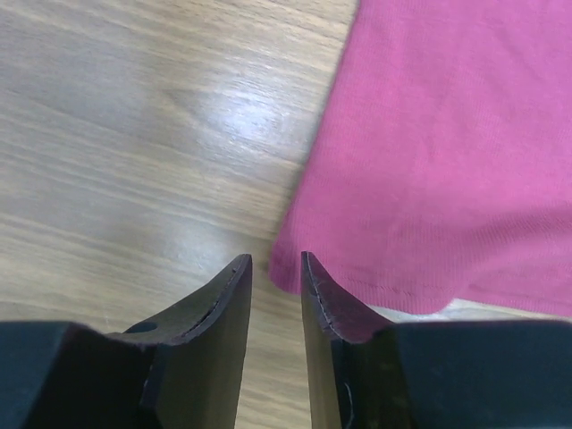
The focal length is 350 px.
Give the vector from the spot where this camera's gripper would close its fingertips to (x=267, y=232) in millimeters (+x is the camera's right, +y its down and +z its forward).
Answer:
(-5, -11, 29)

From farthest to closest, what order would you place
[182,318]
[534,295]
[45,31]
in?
[534,295], [45,31], [182,318]

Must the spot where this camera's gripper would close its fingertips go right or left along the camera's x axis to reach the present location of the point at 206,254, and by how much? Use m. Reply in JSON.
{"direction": "left", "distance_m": 0.036}

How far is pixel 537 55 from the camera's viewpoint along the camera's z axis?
16.7 cm

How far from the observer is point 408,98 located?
0.169m

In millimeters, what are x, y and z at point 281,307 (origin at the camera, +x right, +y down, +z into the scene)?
(-3, 47, 184)

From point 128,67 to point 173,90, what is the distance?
24 mm

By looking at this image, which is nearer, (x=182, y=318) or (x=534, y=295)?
(x=182, y=318)

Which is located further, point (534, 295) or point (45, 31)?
point (534, 295)

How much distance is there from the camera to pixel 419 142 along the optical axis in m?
0.172

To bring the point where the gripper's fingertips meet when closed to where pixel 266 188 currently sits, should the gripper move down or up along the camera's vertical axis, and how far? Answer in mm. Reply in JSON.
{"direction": "up", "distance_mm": 33}

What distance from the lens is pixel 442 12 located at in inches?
6.43

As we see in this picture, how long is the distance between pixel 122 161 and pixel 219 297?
0.110 metres

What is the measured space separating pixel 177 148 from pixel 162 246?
4.9cm

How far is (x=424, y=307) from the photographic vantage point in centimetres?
18.4

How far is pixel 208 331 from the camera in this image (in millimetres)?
72

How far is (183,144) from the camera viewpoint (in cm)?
17.1

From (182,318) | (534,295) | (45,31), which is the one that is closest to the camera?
(182,318)

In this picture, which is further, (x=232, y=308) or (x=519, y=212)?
(x=519, y=212)

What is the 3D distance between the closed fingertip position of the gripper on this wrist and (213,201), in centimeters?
4.9

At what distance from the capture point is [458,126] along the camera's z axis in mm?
171

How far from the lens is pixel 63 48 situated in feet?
0.537

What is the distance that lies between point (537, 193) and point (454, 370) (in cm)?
18.4

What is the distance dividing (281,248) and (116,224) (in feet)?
0.275

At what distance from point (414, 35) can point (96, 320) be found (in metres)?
0.213

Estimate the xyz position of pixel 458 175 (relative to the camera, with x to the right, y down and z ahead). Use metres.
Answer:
(0.085, -0.020, 0.174)

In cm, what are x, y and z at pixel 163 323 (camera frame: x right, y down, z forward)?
(-2.7, 2.3, 7.8)
